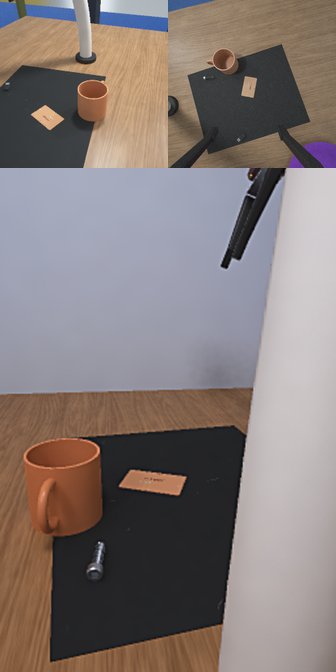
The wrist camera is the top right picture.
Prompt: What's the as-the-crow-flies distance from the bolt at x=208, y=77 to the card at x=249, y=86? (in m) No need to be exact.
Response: 0.18 m or so.

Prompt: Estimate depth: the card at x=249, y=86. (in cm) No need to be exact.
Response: Depth: 48 cm.

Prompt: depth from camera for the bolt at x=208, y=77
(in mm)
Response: Its depth is about 478 mm.

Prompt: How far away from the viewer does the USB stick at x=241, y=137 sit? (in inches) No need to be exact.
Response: 18 in.

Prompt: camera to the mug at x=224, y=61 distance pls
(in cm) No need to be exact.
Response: Estimated at 49 cm.

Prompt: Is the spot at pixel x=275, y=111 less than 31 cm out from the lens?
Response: no

